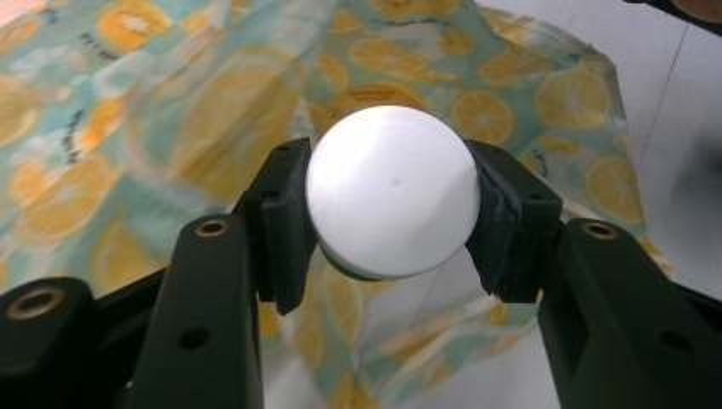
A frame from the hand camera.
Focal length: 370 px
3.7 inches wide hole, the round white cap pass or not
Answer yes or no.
yes
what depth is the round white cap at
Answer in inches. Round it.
3 inches
